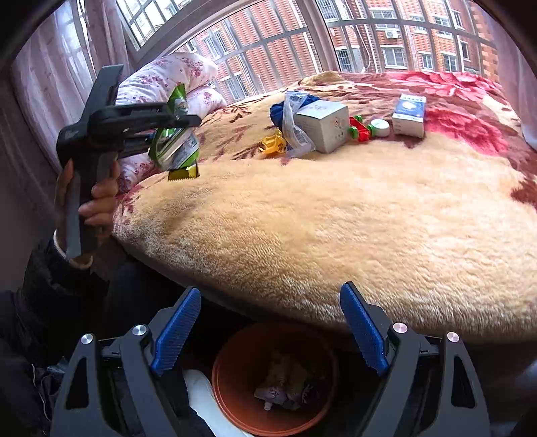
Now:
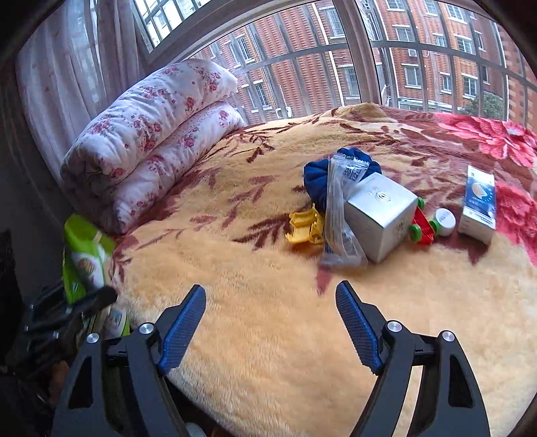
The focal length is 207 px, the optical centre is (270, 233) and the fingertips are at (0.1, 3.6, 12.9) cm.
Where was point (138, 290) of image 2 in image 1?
[146, 209]
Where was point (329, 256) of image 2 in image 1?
[290, 152]
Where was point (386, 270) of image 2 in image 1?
[333, 154]
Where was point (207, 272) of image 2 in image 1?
[202, 179]
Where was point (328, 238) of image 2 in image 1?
[286, 137]
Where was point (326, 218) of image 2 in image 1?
[283, 126]
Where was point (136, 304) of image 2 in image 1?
[144, 219]
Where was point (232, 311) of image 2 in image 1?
[221, 189]
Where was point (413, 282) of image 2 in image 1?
[355, 158]
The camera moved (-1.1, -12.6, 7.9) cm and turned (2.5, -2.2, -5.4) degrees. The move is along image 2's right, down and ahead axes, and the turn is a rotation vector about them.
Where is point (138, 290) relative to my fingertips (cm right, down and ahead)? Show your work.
Same point in image 1: (146, 209)
Lens distortion: too large to triangulate
Estimated depth ≈ 23.6 cm
Right of the camera ≈ -18.4 cm
Down from the camera ≈ 7.9 cm
From the fingertips = (right, down, depth) − fingertips = (-18.4, 7.9, 23.6) − (0.1, 3.6, 12.9) = (-18.5, 4.3, 10.7) cm
If I closed now, would that point be between the fingertips? no
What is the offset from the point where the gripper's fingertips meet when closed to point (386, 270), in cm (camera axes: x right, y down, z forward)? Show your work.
Same point in image 1: (333, 154)
Lens distortion: too large to triangulate
Estimated depth ≈ 18.5 cm
Right of the camera ≈ 11.8 cm
Down from the camera ≈ 3.8 cm
From the fingertips = (right, down, depth) − fingertips = (11.8, 3.8, 18.5) − (0.1, 3.6, 12.9) = (11.7, 0.2, 5.6) cm
If I closed now, would that point be between the fingertips? no
